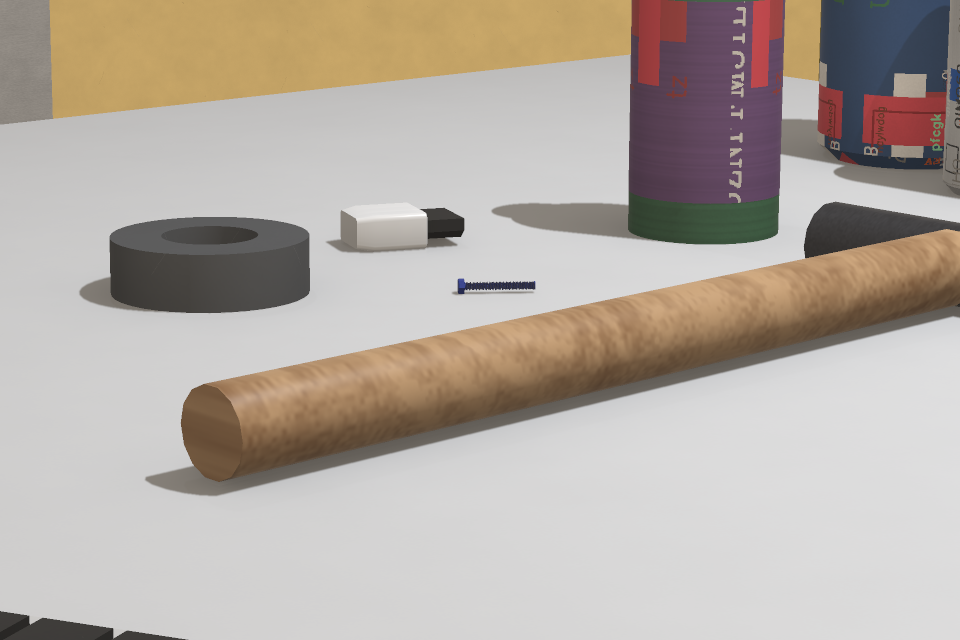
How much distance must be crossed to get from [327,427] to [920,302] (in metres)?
0.247

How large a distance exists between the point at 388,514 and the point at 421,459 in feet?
0.165

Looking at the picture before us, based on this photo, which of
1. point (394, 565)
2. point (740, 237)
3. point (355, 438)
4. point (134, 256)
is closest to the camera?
point (394, 565)

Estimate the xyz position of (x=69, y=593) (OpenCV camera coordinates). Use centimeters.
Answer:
(-9.1, 6.1, 61.9)

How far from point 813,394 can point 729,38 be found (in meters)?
0.232

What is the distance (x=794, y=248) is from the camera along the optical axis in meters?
1.004

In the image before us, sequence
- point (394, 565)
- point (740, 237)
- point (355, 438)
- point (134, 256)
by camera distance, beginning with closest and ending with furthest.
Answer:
point (394, 565), point (355, 438), point (134, 256), point (740, 237)

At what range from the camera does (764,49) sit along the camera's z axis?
100.2 cm

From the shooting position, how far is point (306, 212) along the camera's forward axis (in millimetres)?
1068

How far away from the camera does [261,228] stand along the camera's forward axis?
935 millimetres

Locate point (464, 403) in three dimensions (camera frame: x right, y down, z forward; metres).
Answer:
(-0.004, 0.022, 0.746)

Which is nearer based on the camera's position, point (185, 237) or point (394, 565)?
point (394, 565)

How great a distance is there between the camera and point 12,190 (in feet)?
3.644

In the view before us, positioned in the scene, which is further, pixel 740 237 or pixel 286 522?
pixel 740 237

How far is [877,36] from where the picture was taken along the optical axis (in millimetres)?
1157

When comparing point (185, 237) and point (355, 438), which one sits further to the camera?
point (185, 237)

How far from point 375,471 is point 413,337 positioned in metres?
0.151

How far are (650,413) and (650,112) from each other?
256mm

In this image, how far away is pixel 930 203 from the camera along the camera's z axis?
1.094 meters

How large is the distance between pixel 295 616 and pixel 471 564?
5.3cm

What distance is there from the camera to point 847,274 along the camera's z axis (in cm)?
85.6

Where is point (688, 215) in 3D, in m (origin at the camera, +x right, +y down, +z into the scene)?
(0.075, -0.038, 1.009)

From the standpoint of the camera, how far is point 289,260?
2.976 ft
